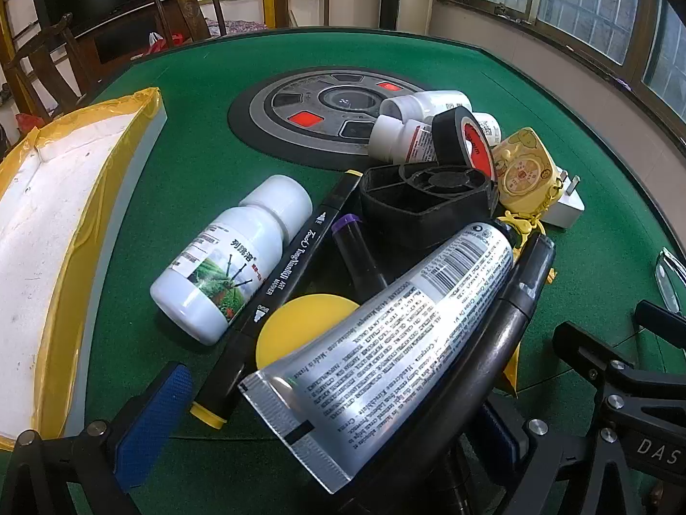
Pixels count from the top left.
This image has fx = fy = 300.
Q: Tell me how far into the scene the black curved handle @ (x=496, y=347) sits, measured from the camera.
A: The z-distance from the camera to the black curved handle @ (x=496, y=347) is 6.9 cm.
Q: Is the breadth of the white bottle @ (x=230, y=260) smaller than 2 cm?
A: No
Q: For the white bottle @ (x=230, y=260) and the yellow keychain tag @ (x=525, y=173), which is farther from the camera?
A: Depth comparison of the white bottle @ (x=230, y=260) and the yellow keychain tag @ (x=525, y=173): the farther is the yellow keychain tag.
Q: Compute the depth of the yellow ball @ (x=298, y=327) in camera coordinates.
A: The range from the camera to the yellow ball @ (x=298, y=327) is 8.6 cm.
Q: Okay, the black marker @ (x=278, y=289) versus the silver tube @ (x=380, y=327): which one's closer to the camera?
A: Of the black marker @ (x=278, y=289) and the silver tube @ (x=380, y=327), the shallower in depth is the silver tube.
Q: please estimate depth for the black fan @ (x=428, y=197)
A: From the lens, the black fan @ (x=428, y=197) is about 10.8 cm away.
